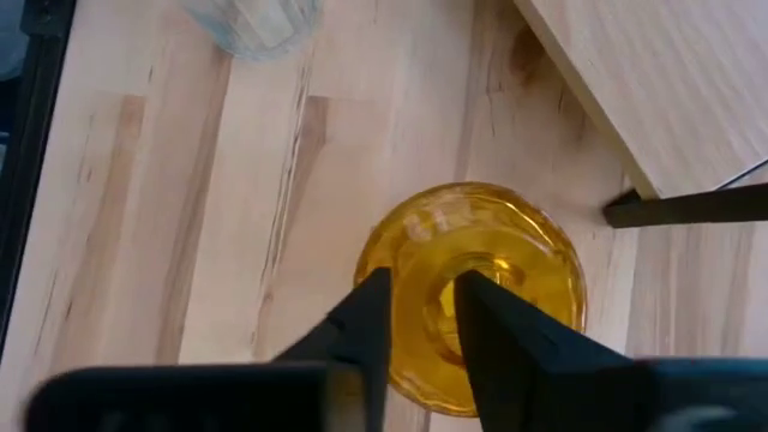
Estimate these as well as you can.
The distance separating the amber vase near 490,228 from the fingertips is 2.2 centimetres.
